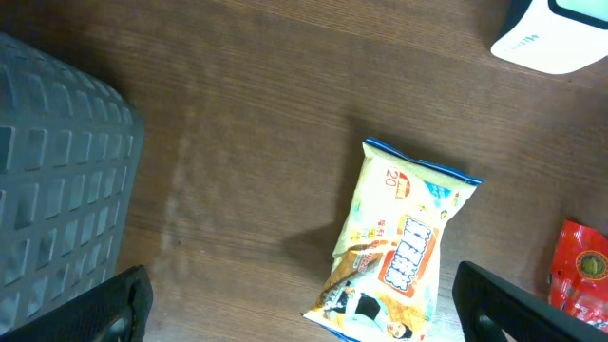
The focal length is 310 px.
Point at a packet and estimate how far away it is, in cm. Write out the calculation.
Pixel: (374, 304)
Endpoints: (341, 232), (438, 268)
Size in pixels = sqrt((438 - 341)^2 + (268 - 232)^2) = 103 px
Real size: about 10.7 cm
Depth = focal length * real size / size in pixels = 310 * 10.7 / 103 = 32.2 cm
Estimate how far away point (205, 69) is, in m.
0.347
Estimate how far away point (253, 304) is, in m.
0.366
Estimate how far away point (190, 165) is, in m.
0.354
